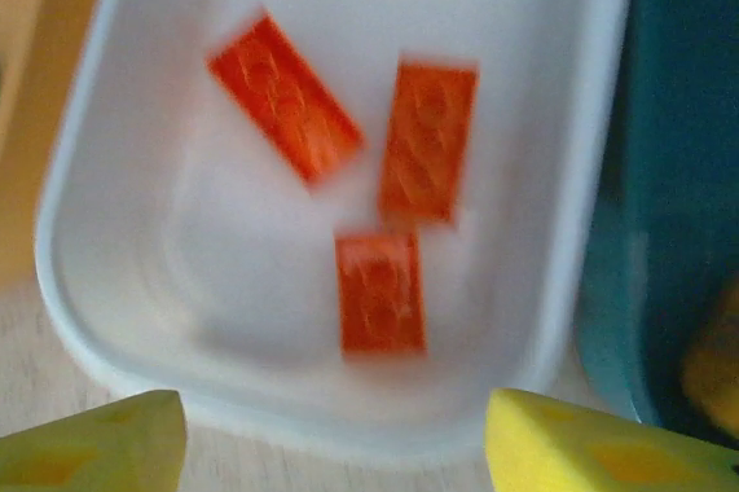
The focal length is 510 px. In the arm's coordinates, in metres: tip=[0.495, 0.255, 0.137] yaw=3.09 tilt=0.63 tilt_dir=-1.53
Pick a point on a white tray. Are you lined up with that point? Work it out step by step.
White tray: pixel (143, 299)
Where the gripper would land if it went straight down: (349, 363)
Error right in the picture ≈ -0.082 m
Error up in the picture ≈ 0.024 m
Picture right, in the arm's axes = (cos(yaw), sin(yaw)) = (cos(3.09), sin(3.09)) = (-0.999, 0.052)
Picture up, in the arm's axes = (-sin(yaw), cos(yaw)) = (-0.052, -0.999)
Move = error right × picture right + error up × picture up = -0.082 × (-0.999, 0.052) + 0.024 × (-0.052, -0.999) = (0.081, -0.028) m
New position = tip + move = (0.495, 0.255) + (0.081, -0.028) = (0.576, 0.227) m
Length of the move = √(0.081² + (-0.028)²) = 0.086 m
Lined up (within 0.02 m)? 0.086 ≥ 0.02, so no
